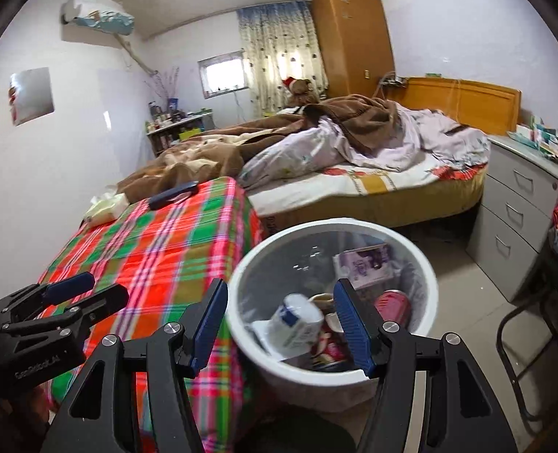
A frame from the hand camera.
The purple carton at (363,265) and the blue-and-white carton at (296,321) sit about 11 cm from each other.
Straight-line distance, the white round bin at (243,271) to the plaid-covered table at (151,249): 21 cm.
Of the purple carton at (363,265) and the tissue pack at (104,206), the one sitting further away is the tissue pack.
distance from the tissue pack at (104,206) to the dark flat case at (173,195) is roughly 25 cm
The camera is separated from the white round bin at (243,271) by 28 cm.
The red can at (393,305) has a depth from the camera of 23 cm.
